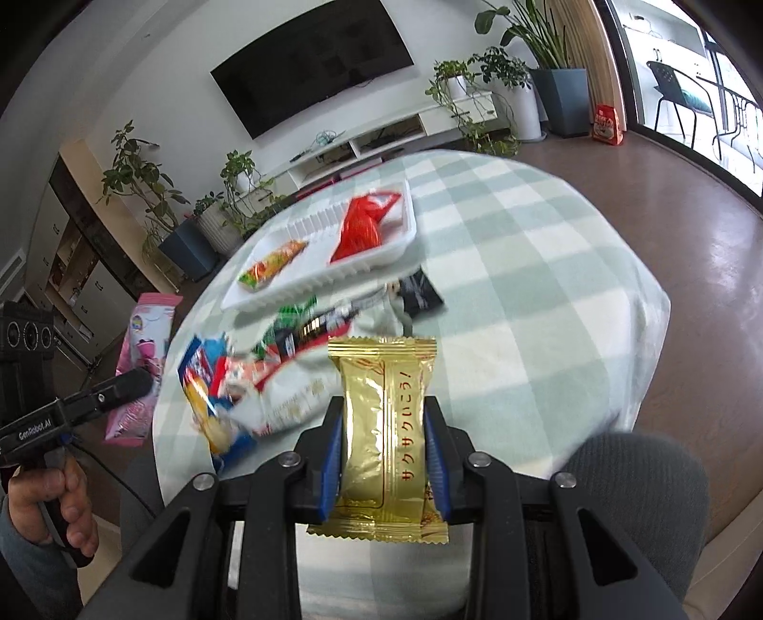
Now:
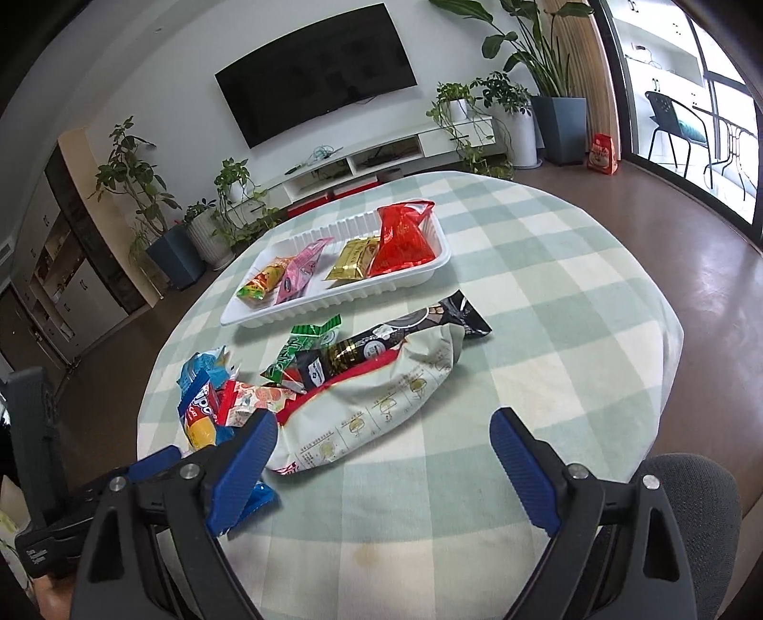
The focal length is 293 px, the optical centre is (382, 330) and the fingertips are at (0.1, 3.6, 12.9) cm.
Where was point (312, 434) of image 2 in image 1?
[281, 398]
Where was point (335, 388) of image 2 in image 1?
[300, 359]
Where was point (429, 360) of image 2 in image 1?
[376, 331]
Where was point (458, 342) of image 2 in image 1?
[402, 314]
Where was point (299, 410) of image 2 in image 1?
[271, 379]
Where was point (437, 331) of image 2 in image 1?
[381, 305]
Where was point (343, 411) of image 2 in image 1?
[307, 378]
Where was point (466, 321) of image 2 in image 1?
[422, 294]
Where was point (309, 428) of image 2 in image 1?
[280, 393]
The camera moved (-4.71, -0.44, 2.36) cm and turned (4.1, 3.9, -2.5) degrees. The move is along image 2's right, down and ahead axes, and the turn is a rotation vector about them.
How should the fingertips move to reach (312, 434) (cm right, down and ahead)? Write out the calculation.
Match in image 1: (281, 398)
Lens distortion: small
With the camera's turn undone = (281, 398) rotated by (-4.1, -3.9, 2.5) degrees = (252, 418)
Parallax in x = 252 - 312 = -60 px
Pixels from centre = 252 - 382 = -130 px
Depth = (focal length * move right - pixels from centre * move ahead) / parallax = (293 * (-4.71) - (-130) * 2.36) / (-60) = (-1380.03 - (-306.8)) / (-60) = -1073.23 / (-60) = 17.9 cm
Right of the camera ~ -4.6 cm
Down from the camera ~ 6.8 cm
Offset = (right, down, depth) - fingertips = (-4.6, 6.8, 17.9) - (0.1, 3.6, 12.9) = (-4.7, 3.2, 5.0) cm
Between the fingers? no
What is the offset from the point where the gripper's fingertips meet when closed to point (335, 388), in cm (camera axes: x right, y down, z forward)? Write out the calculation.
Match in image 1: (300, 359)
Lens distortion: small
With the camera's turn undone = (300, 359) rotated by (-4.1, -3.9, 2.5) degrees = (275, 377)
Parallax in x = 275 - 335 = -60 px
Pixels from centre = 275 - 382 = -107 px
Depth = (focal length * move right - pixels from centre * move ahead) / parallax = (293 * (-4.71) - (-107) * 2.36) / (-60) = (-1380.03 - (-252.52)) / (-60) = -1127.51 / (-60) = 18.8 cm
Right of the camera = (x - centre x) * depth / focal length = (335 - 382) * 18.8 / 293 = -3.0 cm
Down from the camera = (y - centre y) * depth / focal length = (388 - 330) * 18.8 / 293 = 3.7 cm
Offset = (right, down, depth) - fingertips = (-3.0, 3.7, 18.8) - (0.1, 3.6, 12.9) = (-3.1, 0.1, 5.9) cm
Between the fingers? no
